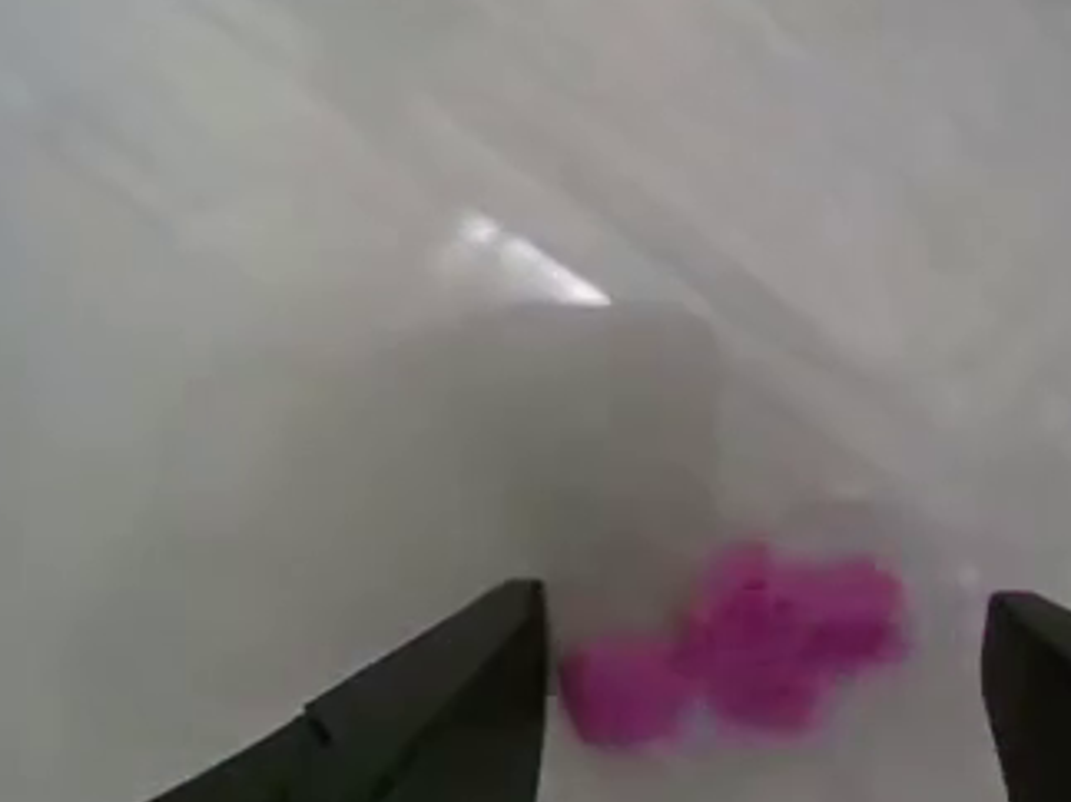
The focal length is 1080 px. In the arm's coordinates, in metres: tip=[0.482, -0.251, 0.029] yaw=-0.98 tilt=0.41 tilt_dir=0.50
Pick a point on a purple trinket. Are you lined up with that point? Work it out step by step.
Purple trinket: at (734, 647)
Going straight down, the gripper lands at: (754, 618)
Gap right in the image: about -0.003 m
Gap up in the image: about -0.003 m
Image right, in the arm's axes = (cos(yaw), sin(yaw)) = (cos(-0.98), sin(-0.98)) = (0.557, -0.830)
Image up, in the arm's axes = (-sin(yaw), cos(yaw)) = (0.830, 0.557)
Move = gap right * image right + gap up * image up = -0.003 * (0.557, -0.830) + (-0.003) * (0.830, 0.557) = (-0.004, 0.001) m
Goal = tip + move = (0.482, -0.251) + (-0.004, 0.001) = (0.478, -0.250) m
Length of the move = sqrt((-0.004)^2 + 0.001^2) = 0.004 m
Lined up (within 0.02 m)? 0.004 < 0.02, so yes
